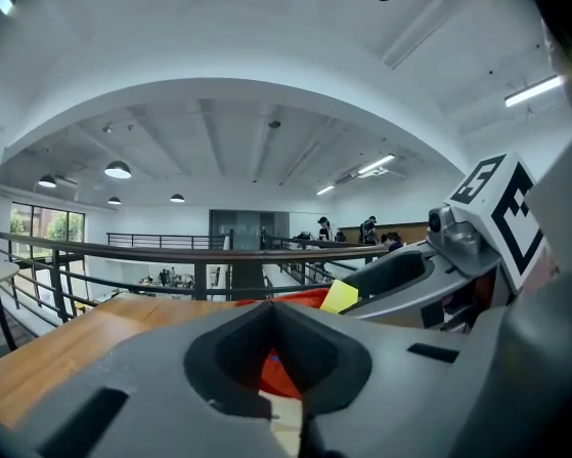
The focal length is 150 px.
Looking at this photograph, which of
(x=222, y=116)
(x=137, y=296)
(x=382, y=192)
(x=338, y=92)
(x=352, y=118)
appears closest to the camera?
(x=137, y=296)

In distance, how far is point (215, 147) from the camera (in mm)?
4056

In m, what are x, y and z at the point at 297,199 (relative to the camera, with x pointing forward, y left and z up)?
(6.696, -0.502, 1.301)

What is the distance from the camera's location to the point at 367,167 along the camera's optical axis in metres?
3.925

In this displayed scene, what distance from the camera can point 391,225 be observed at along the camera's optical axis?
192.07 inches

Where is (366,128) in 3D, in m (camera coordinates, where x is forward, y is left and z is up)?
(1.367, -0.866, 1.035)

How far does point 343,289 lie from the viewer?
16.0cm

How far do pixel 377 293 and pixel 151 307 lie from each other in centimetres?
81.7

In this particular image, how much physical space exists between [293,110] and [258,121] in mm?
905

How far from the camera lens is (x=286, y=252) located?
92.1 cm

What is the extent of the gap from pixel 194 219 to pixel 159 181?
91.75 inches

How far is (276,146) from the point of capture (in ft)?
13.672

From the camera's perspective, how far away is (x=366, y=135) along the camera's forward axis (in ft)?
10.761

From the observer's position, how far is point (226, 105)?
8.300 ft

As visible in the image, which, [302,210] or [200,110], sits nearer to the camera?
[200,110]

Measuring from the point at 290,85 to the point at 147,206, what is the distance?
23.393 feet

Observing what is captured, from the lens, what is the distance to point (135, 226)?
483.9cm

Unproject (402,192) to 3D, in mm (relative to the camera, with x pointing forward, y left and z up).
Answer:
(4424, -3837, 1174)

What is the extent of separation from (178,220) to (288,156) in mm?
4984

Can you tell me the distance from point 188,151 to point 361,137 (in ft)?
16.476

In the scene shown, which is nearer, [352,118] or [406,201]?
[352,118]

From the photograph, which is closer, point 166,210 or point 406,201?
point 406,201

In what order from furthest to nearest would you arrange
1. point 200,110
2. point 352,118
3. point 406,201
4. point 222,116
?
point 406,201 > point 222,116 > point 200,110 > point 352,118
